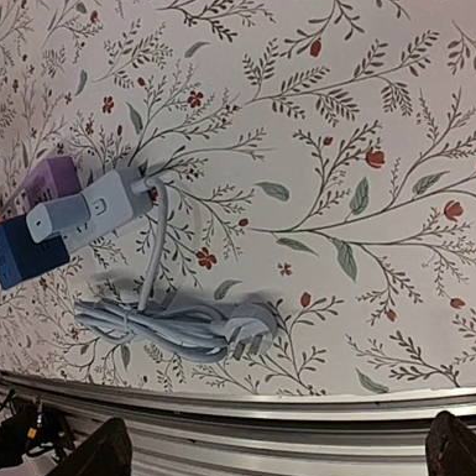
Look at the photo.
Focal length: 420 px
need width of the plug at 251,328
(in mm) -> 37
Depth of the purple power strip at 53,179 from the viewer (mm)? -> 372
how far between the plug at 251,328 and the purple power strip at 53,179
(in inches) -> 9.6
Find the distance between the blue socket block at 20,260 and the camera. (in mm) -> 335
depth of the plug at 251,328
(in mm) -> 293
